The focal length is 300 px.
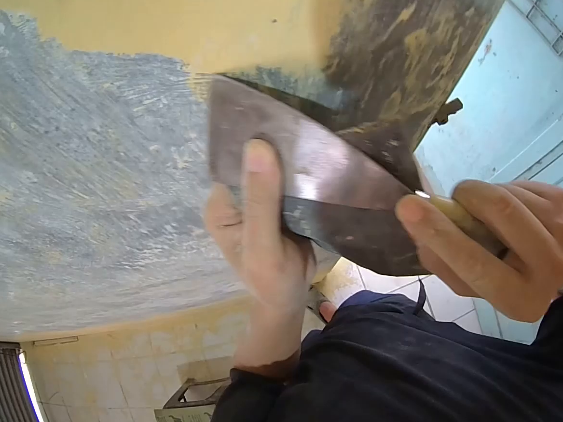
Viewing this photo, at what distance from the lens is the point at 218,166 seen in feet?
0.58

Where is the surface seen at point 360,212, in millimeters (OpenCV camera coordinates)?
(47, 1, 174)

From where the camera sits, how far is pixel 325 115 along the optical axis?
0.651 ft

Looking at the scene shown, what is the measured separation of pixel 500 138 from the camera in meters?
1.09

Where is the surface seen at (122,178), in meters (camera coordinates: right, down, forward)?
(-0.116, -0.022, 0.194)

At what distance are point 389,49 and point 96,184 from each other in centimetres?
21.5

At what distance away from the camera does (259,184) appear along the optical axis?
16.2cm

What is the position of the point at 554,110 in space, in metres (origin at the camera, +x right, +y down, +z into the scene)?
(1.047, -0.385, 0.735)

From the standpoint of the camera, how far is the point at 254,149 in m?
0.15

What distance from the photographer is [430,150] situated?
173.0 cm

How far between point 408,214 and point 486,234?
47 mm

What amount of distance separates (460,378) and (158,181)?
320mm

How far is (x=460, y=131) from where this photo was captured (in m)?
1.36

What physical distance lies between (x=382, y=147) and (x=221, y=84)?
0.285ft

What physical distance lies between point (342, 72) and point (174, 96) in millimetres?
96

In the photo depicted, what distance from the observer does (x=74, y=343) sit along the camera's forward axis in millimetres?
1429

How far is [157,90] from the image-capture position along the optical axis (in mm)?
134
